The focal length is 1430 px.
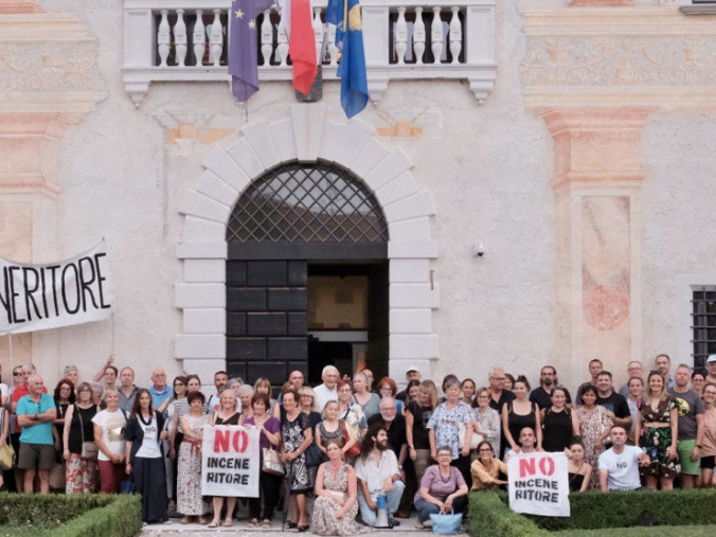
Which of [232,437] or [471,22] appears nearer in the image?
[232,437]

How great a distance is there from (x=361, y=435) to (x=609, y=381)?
3.16 metres

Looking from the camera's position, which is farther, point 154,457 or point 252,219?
point 252,219

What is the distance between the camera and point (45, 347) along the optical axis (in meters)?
18.7

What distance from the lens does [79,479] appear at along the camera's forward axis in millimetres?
16862

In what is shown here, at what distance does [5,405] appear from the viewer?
1718 centimetres

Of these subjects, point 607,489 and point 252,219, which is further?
point 252,219

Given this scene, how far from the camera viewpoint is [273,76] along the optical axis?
19.0 metres

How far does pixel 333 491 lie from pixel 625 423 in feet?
12.2

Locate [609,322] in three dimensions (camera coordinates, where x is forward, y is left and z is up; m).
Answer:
(18.79, -3.27, -0.70)

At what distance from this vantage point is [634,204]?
62.3 ft

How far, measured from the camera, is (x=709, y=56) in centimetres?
1914

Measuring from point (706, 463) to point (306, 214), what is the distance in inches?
239

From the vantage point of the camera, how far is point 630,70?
62.6 feet

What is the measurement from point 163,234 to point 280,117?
221cm

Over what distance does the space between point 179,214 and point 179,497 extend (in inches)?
166

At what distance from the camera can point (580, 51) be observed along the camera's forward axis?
1911cm

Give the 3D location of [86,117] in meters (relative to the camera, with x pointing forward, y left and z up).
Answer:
(18.98, 3.62, 2.02)

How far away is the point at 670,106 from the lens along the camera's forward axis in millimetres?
19058

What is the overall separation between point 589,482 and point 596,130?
486 cm

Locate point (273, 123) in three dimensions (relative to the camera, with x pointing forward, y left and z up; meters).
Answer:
(19.05, 1.12, 1.93)
